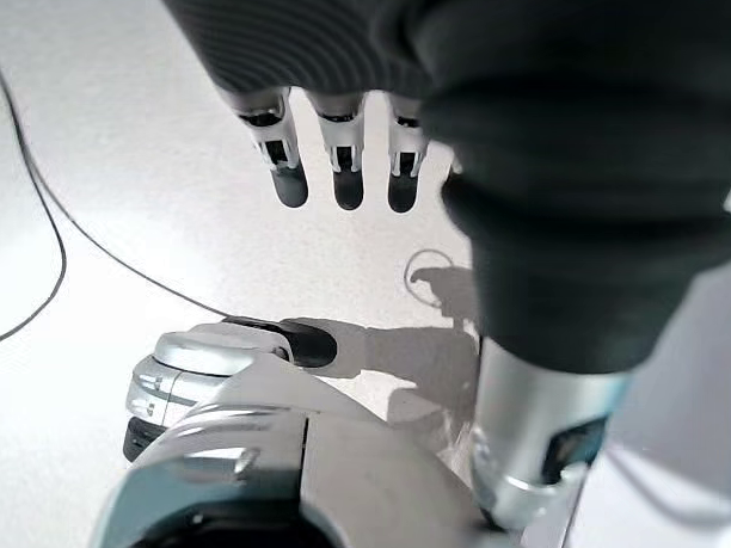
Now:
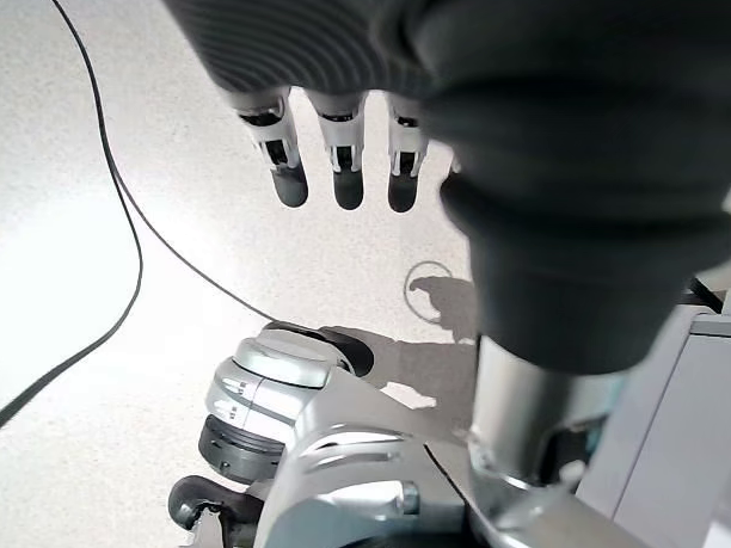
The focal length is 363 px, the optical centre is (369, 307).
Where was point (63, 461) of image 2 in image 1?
[17, 483]
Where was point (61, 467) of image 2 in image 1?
[15, 489]
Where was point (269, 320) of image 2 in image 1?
[222, 316]
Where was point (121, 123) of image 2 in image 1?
[42, 130]
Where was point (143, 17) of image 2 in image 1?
[56, 20]
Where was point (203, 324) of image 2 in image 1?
[150, 328]
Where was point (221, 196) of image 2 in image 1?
[156, 195]
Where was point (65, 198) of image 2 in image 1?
out of view
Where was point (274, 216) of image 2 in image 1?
[214, 211]
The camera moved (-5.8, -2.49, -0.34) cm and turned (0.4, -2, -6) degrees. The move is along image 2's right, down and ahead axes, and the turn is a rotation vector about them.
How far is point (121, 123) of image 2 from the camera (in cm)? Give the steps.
Same point in image 1: (42, 130)
Lens distortion: small
With the camera's turn undone = (42, 130) rotated by (-0.4, 2, 6) degrees = (85, 107)
Shift in x = 85 - 121 = -36 px
Pixels from centre = 85 - 369 = -284 px
Depth = (focal length * move right - pixels from centre * move ahead) / shift = (363 * (-5.8) - (-284) * (-0.34)) / (-36) = (-2105.4 - 96.56) / (-36) = -2201.96 / (-36) = 61.2 cm
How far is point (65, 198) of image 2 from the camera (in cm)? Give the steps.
Same point in image 1: out of view, so can't triangulate
Depth ≈ 57.2 cm
